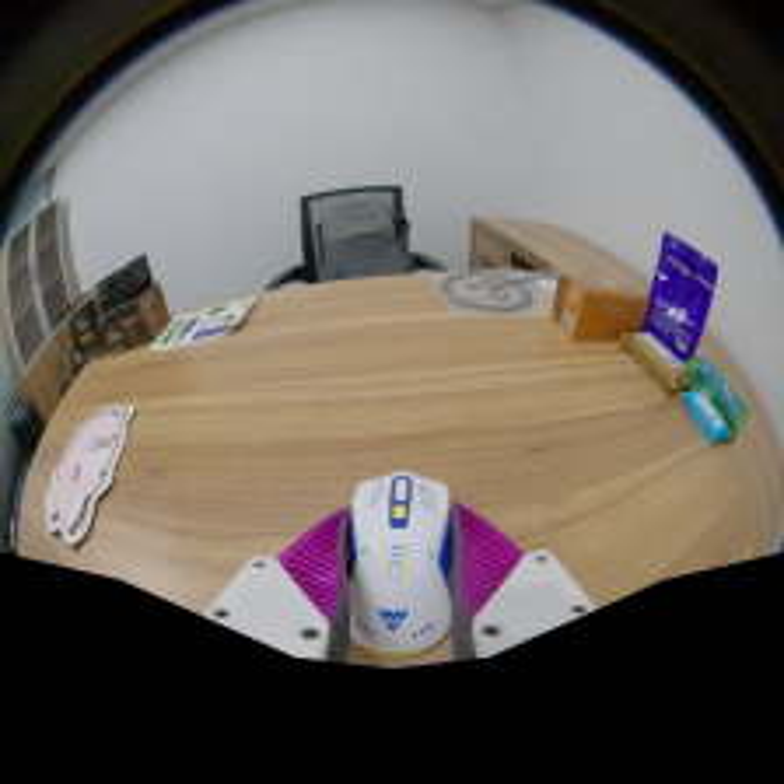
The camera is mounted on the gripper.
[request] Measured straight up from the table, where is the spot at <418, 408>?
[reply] about 0 mm
